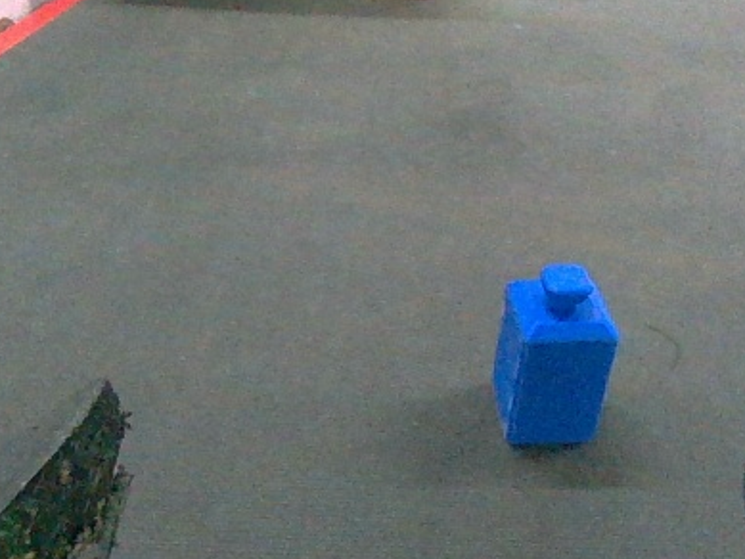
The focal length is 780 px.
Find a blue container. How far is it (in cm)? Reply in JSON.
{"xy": [558, 339], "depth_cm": 35.6}
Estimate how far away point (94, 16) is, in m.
1.032
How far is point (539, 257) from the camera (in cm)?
54.4
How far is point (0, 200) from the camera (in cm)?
59.7
